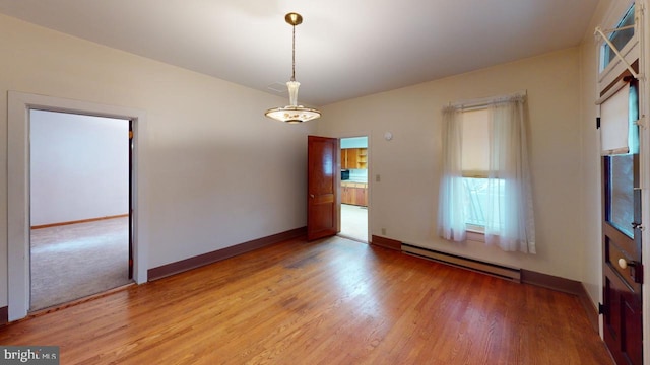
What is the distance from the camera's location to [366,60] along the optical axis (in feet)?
9.60

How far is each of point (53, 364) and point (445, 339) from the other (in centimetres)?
297

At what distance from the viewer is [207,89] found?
342 centimetres

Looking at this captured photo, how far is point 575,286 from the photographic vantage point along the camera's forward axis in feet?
8.63

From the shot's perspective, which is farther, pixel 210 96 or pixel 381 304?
pixel 210 96

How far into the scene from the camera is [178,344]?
1.89m

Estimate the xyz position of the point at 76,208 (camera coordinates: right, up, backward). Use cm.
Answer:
(-624, -65, -595)

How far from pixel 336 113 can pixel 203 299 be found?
388 centimetres

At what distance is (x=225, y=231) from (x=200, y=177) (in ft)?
3.06

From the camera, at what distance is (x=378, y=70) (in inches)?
127

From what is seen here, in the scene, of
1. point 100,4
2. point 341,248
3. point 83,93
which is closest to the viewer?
point 100,4

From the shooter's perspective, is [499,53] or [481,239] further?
[481,239]

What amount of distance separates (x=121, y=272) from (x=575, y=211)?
563 cm

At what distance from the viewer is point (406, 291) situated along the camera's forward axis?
2715 millimetres

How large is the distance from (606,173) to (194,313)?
12.2 ft

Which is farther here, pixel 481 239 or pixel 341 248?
pixel 341 248

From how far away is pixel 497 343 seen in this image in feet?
6.24

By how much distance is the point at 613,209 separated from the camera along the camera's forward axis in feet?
5.72

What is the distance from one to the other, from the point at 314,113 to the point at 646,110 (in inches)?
78.1

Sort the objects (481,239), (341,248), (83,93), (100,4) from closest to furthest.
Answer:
(100,4) → (83,93) → (481,239) → (341,248)

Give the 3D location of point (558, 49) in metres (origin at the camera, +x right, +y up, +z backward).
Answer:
(2.58, 1.48, -2.62)

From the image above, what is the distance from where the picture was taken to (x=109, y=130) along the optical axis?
643cm

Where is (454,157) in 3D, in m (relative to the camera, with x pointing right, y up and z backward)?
(1.82, 0.35, -3.32)
